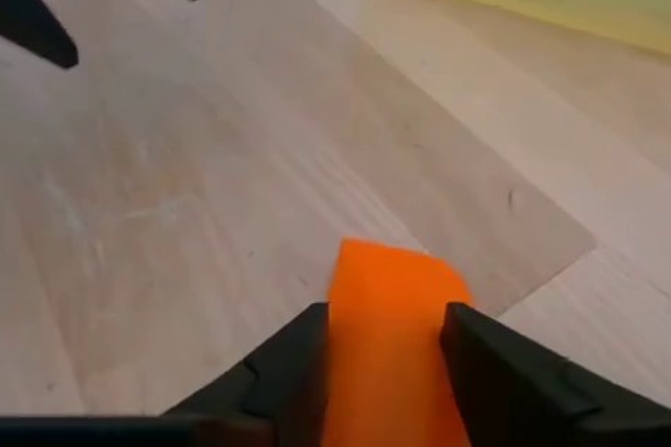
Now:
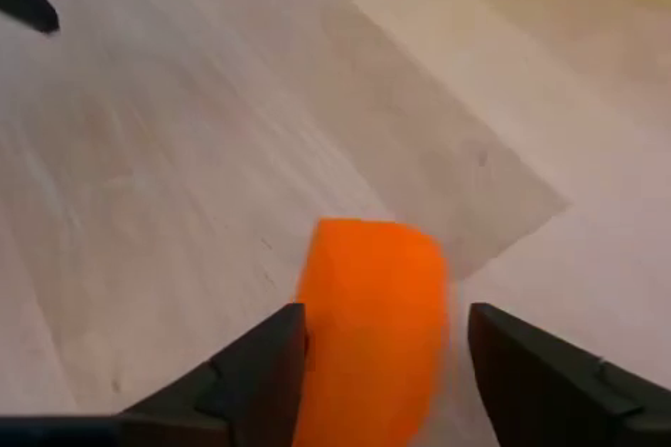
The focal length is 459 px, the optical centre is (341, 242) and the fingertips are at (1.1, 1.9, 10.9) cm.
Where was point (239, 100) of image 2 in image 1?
[262, 133]
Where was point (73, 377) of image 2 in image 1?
[95, 409]
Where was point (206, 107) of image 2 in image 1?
[230, 138]
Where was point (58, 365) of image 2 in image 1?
[80, 399]
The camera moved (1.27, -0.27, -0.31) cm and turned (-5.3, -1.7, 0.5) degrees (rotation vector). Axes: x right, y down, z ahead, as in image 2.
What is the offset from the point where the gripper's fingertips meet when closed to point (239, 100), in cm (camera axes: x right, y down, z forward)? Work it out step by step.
In image 1: (262, 133)
Lens distortion: small
With the camera's turn undone = (262, 133) rotated by (5.3, 1.7, -0.5) degrees = (273, 88)
Disparity in x = 273 - 239 = 34 px
Pixels from centre = 273 - 341 = -68 px
Depth = (focal length * move right - pixels from centre * move ahead) / disparity = (459 * 1.27 - (-68) * (-0.31)) / 34 = (582.93 - 21.08) / 34 = 561.85 / 34 = 16.5 cm
Right of the camera = (x - centre x) * depth / focal length = (239 - 341) * 16.5 / 459 = -3.7 cm
Down from the camera = (y - centre y) * depth / focal length = (100 - 242) * 16.5 / 459 = -5.1 cm
From the fingertips = (right, down, depth) - fingertips = (-3.7, -5.1, 16.5) - (1.1, 1.9, 10.9) = (-4.8, -7.0, 5.6) cm
Is that point where the fingertips would close? no
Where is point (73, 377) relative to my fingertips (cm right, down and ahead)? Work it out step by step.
In image 1: (95, 409)
Lens distortion: small
With the camera's turn undone = (95, 409) rotated by (5.3, 1.7, -0.5) degrees = (120, 362)
Disparity in x = 120 - 73 = 47 px
Pixels from centre = 120 - 341 = -221 px
Depth = (focal length * move right - pixels from centre * move ahead) / disparity = (459 * 1.27 - (-221) * (-0.31)) / 47 = (582.93 - 68.51) / 47 = 514.42 / 47 = 10.9 cm
Right of the camera = (x - centre x) * depth / focal length = (73 - 341) * 10.9 / 459 = -6.4 cm
Down from the camera = (y - centre y) * depth / focal length = (377 - 242) * 10.9 / 459 = 3.2 cm
From the fingertips = (right, down, depth) - fingertips = (-6.4, 3.2, 10.9) - (1.1, 1.9, 10.9) = (-7.5, 1.3, 0.0) cm
Is that point where the fingertips would close? no
